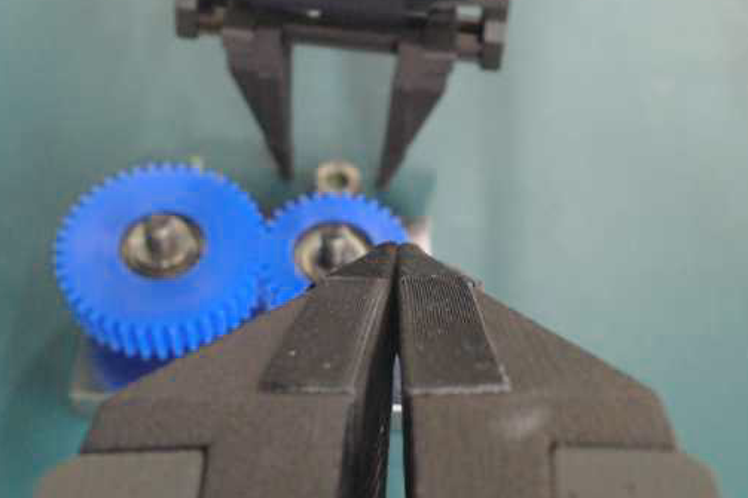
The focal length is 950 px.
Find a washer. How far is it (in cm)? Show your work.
Pixel: (338, 176)
Edges: (316, 176), (360, 176)
Apparent size = 360 - 316 = 44 px
True size ~ 2.3 cm
Depth = focal length * true size / apparent size = 950 * 2.3 / 44 = 49.7 cm
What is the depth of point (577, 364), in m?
0.10
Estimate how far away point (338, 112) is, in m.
0.51
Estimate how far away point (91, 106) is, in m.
0.50
